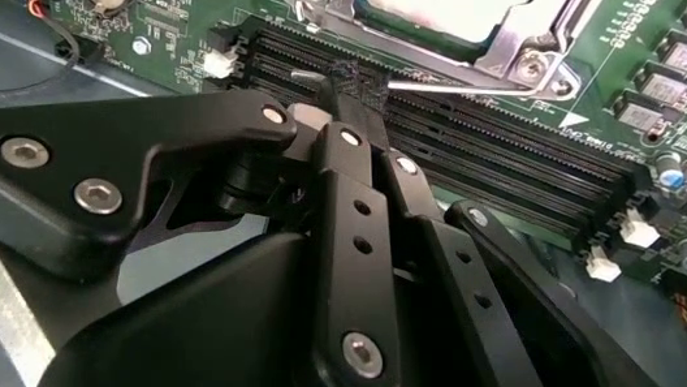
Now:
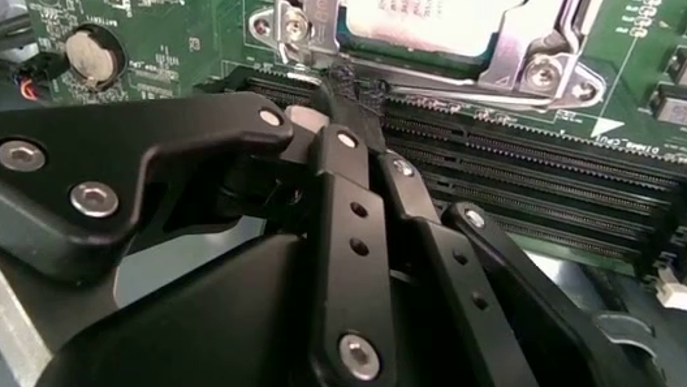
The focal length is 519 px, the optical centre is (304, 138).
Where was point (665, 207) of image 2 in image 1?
[607, 195]
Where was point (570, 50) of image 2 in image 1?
[558, 49]
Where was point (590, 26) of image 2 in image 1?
[579, 32]
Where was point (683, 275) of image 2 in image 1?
[612, 253]
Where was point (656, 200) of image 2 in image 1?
[601, 187]
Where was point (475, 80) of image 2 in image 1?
[471, 63]
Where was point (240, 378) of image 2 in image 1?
on the gripper
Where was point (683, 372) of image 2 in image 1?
hidden
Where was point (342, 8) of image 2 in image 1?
out of view
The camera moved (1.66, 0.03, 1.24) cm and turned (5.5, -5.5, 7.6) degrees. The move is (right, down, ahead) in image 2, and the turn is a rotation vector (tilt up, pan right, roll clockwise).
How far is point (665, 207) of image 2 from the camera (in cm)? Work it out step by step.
In image 1: (607, 195)
Lens distortion: small
Without the rotation = (607, 195) rotated by (-5.5, 5.5, -7.6) degrees = (691, 204)
Disparity in x = 691 - 665 = 26 px
Pixels from centre = 691 - 304 = 387 px
Depth = (focal length * move right - pixels from centre * move ahead) / disparity = (519 * 1.66 - 387 * 1.24) / 26 = (861.54 - 479.88) / 26 = 381.66 / 26 = 14.7 cm
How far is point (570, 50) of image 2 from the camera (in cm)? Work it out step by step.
In image 1: (558, 49)
Lens distortion: small
Without the rotation = (558, 49) rotated by (-5.5, 5.5, -7.6) degrees = (607, 59)
Disparity in x = 607 - 570 = 37 px
Pixels from centre = 607 - 304 = 303 px
Depth = (focal length * move right - pixels from centre * move ahead) / disparity = (519 * 1.66 - 303 * 1.24) / 37 = (861.54 - 375.72) / 37 = 485.82 / 37 = 13.1 cm
